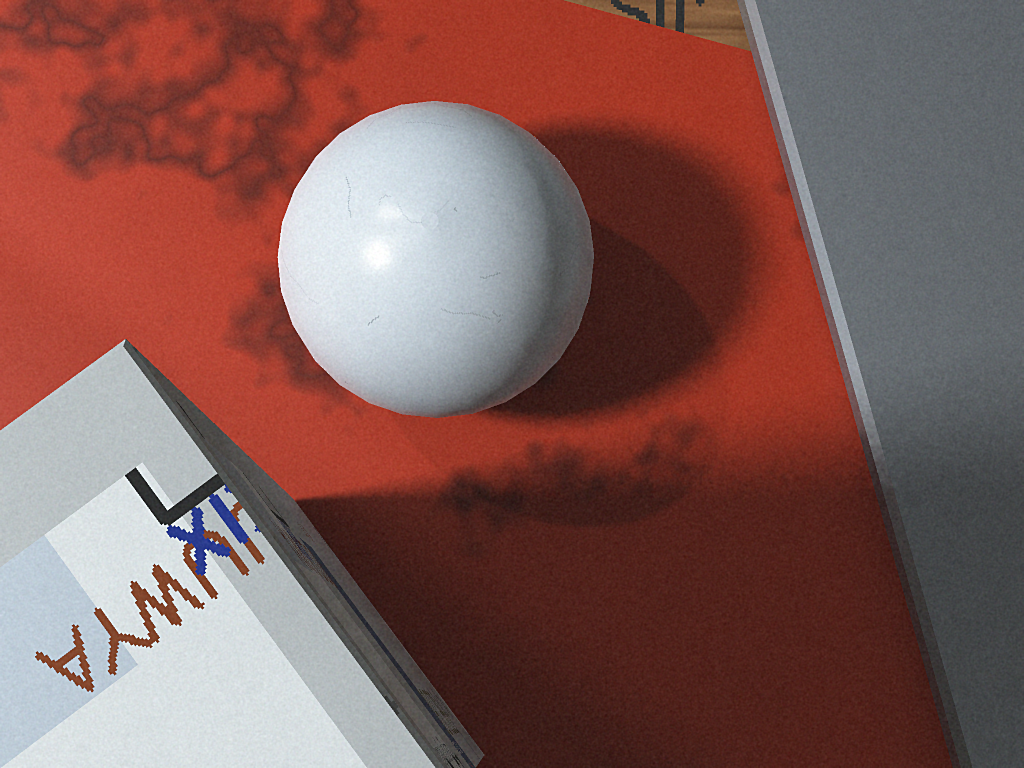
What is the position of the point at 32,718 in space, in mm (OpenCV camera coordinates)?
(-59, 41, 239)

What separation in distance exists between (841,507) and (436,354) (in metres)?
0.108

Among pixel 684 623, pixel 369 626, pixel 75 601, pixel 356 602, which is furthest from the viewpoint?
pixel 684 623

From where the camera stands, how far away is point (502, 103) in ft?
1.483

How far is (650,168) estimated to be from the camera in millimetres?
449

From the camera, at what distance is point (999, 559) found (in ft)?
1.385

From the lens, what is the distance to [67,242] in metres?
0.447

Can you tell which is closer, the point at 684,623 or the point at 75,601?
the point at 75,601

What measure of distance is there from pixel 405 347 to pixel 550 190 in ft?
0.144

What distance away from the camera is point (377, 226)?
1.247ft

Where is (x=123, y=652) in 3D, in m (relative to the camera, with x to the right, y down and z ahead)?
(-0.048, 0.033, 0.240)

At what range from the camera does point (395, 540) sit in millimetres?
435

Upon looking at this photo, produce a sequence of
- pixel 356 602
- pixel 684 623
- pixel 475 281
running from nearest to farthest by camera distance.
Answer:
pixel 356 602, pixel 475 281, pixel 684 623

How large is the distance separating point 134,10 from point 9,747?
256 mm

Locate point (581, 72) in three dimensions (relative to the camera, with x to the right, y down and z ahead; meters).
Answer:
(0.016, -0.073, 0.453)

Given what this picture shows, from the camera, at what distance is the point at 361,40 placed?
0.455m

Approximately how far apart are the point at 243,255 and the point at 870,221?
143 millimetres

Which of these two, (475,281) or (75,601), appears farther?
(475,281)

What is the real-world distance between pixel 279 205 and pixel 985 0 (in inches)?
6.64

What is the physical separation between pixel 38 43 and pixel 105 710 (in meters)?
0.254

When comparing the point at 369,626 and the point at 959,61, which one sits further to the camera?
the point at 959,61

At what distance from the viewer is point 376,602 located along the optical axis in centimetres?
43.3

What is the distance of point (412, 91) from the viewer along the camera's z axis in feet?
1.485
